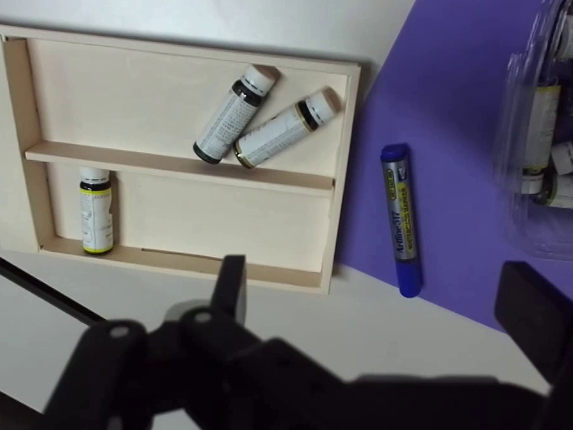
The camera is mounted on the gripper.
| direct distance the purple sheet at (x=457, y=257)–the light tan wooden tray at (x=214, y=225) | 8.0 inches |
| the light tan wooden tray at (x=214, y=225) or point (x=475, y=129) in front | point (x=475, y=129) |
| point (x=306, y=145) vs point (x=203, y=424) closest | point (x=203, y=424) |
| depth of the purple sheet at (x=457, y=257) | 15.1 inches |
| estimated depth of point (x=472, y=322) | 16.2 inches |
